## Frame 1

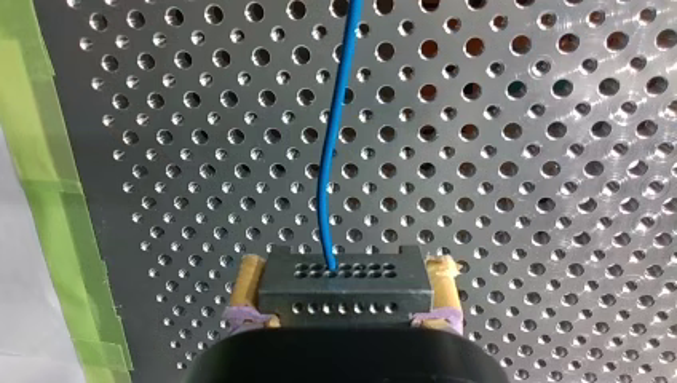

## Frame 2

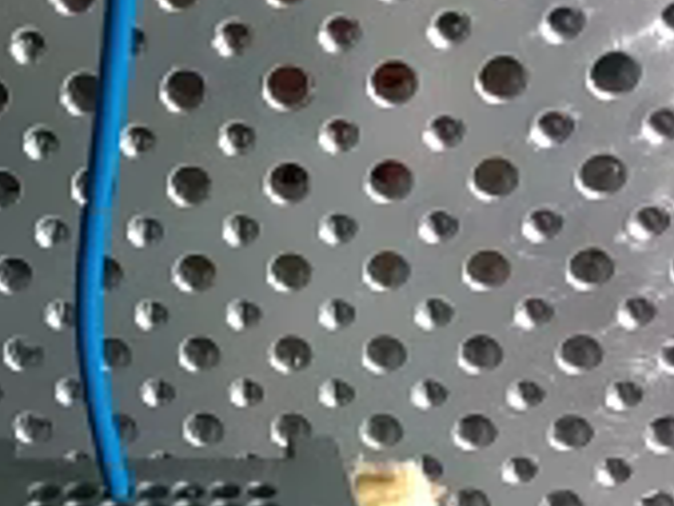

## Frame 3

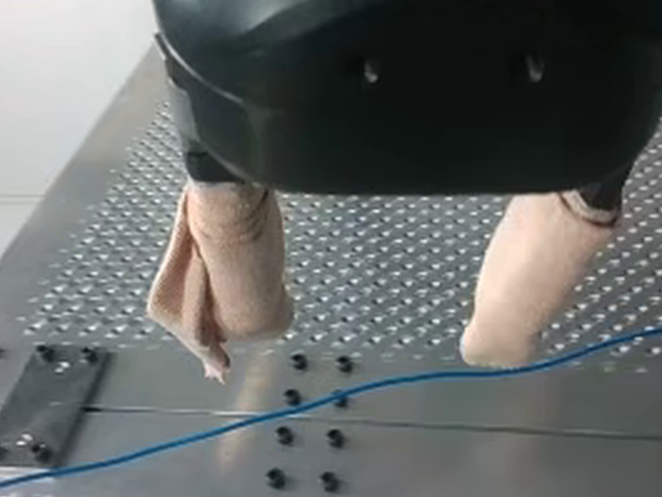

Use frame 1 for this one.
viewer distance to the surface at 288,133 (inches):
9.8
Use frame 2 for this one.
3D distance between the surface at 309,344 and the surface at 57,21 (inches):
3.4
